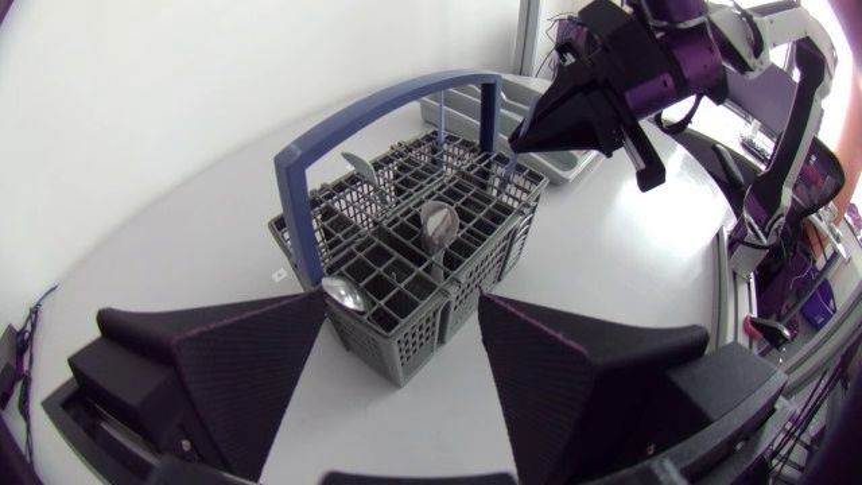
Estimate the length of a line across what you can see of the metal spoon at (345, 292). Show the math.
Real size ≈ 2.9 cm
Endpoints: (325, 276), (366, 309)
Apparent size = √((366 − 325)² + (309 − 276)²) = 53 px
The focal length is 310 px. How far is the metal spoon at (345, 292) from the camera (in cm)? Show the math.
Depth = focal length × real size / apparent size = 310 × 2.9 / 53 = 17.0 cm
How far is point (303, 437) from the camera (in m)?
0.206
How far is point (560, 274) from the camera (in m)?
0.338
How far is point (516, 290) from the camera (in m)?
0.323
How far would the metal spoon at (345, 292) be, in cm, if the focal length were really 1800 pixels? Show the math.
Depth = focal length × real size / apparent size = 1800 × 2.9 / 53 = 98.5 cm
